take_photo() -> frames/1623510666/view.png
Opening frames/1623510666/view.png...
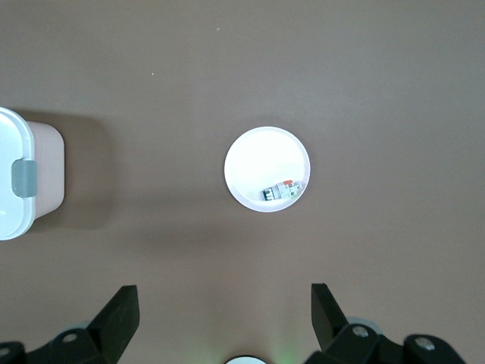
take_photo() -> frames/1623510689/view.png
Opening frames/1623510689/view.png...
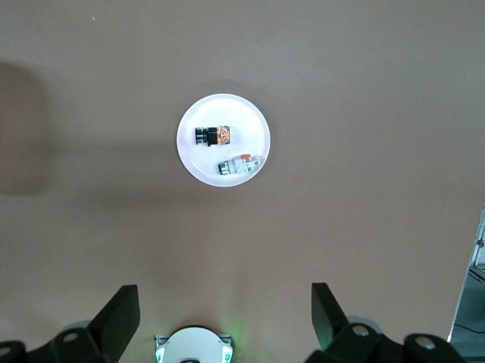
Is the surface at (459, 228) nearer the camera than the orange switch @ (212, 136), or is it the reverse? the orange switch @ (212, 136)
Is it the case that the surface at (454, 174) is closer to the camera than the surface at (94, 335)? no
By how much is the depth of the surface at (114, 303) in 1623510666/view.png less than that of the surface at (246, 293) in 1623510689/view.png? 572 mm
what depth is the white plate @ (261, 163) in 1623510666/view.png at 644 mm
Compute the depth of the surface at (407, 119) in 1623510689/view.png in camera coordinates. 607 mm
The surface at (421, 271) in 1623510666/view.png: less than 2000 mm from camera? yes
